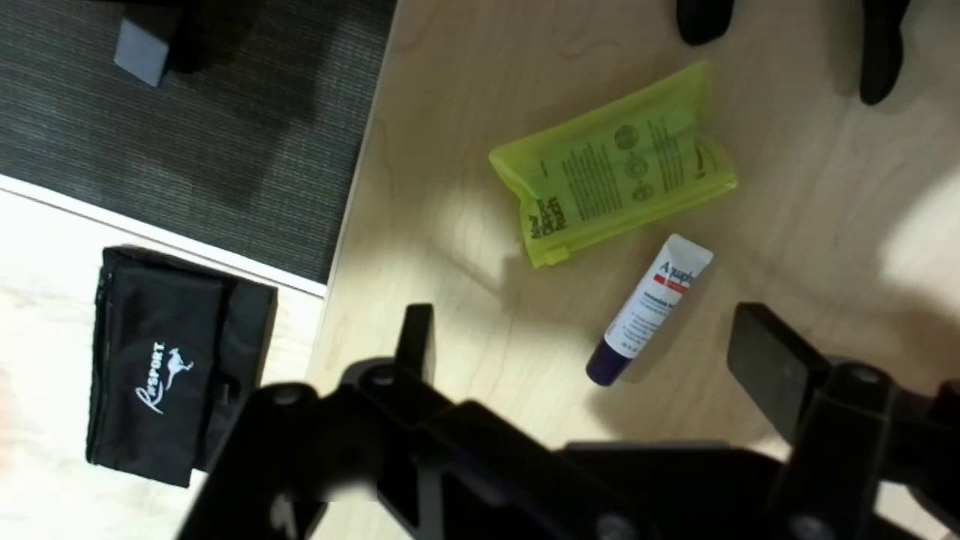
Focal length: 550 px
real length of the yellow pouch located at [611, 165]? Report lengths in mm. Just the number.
83

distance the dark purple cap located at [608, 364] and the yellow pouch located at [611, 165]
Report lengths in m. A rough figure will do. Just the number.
0.10

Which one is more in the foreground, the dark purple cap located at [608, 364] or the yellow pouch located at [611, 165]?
yellow pouch

